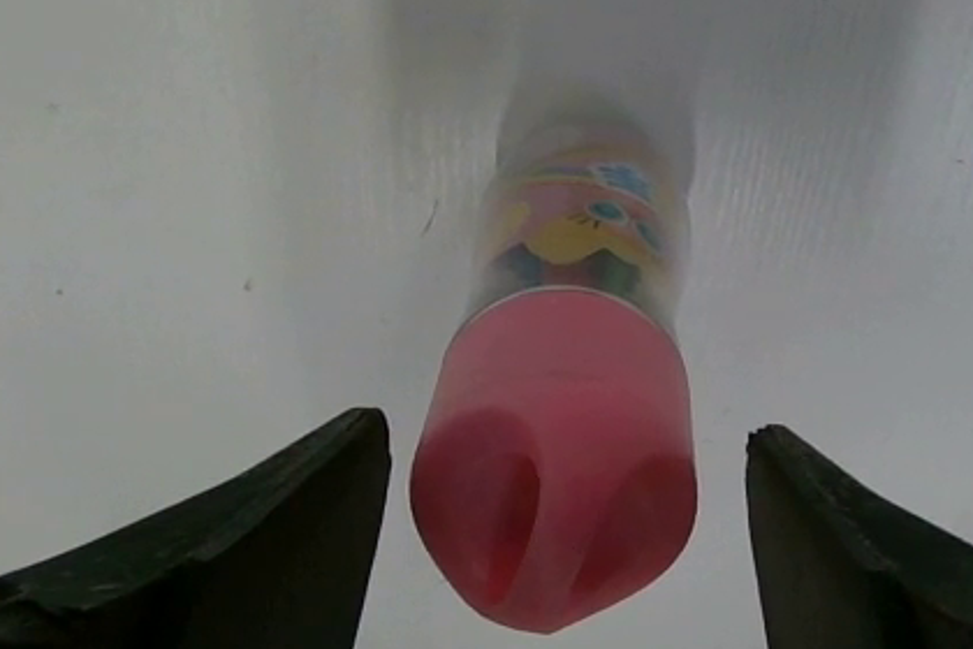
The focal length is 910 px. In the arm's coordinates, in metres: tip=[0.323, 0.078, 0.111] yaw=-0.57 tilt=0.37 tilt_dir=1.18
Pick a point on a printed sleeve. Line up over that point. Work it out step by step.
Printed sleeve: pixel (582, 223)
Where the gripper would land: (563, 439)
Error right in the picture ≈ -0.001 m
Error up in the picture ≈ 0.023 m
Picture right, in the arm's axes = (cos(yaw), sin(yaw)) = (cos(-0.57), sin(-0.57)) = (0.842, -0.540)
Picture up, in the arm's axes = (-sin(yaw), cos(yaw)) = (0.540, 0.842)
Move = error right × picture right + error up × picture up = -0.001 × (0.842, -0.540) + 0.023 × (0.540, 0.842) = (0.012, 0.020) m
Goal = tip + move = (0.323, 0.078) + (0.012, 0.020) = (0.335, 0.098) m
Distance to move = √(0.012² + 0.020²) = 0.023 m
Lined up before the move (within 0.02 m)? 0.023 ≥ 0.02, so no
